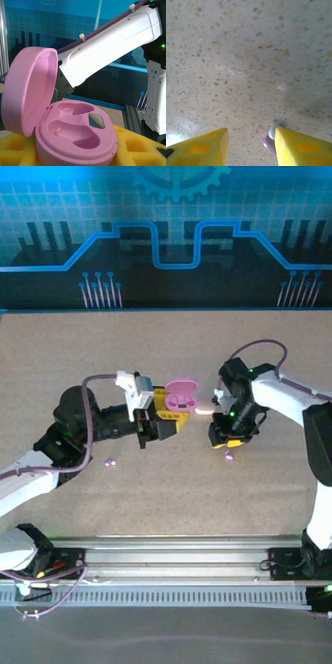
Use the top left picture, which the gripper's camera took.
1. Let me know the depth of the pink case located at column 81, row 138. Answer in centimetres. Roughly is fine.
~7 cm
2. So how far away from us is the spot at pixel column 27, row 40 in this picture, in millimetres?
~700 mm
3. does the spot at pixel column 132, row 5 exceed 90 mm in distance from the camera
yes
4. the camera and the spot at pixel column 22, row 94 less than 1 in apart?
no
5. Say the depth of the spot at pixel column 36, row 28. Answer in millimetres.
~669 mm
